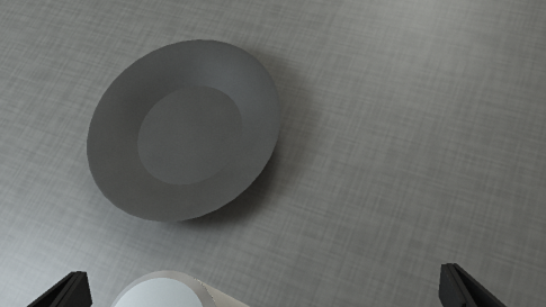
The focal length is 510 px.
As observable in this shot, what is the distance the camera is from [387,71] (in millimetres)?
391

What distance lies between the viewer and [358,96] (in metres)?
0.388

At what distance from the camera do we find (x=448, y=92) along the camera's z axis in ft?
1.223

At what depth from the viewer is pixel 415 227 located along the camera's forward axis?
33.7 cm

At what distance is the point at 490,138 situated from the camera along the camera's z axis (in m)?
0.351

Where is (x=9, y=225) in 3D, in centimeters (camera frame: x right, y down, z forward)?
(-20.9, 5.7, 40.8)

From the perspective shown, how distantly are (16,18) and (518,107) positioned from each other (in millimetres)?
461

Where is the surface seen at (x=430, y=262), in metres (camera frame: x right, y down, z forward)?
(0.103, 0.072, 0.326)

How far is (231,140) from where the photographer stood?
39.2cm

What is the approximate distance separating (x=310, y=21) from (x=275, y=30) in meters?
0.030

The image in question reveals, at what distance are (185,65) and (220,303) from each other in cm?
24.6

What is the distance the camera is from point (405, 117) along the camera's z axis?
37.2cm

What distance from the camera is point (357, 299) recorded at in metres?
0.327
